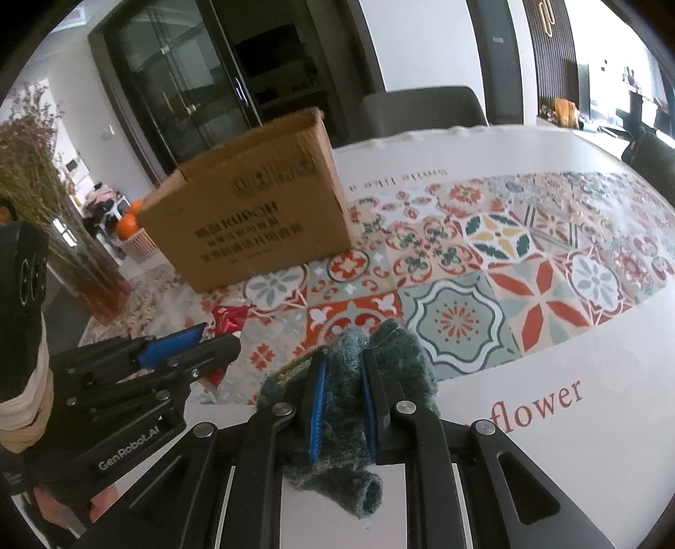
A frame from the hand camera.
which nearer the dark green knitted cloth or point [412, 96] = the dark green knitted cloth
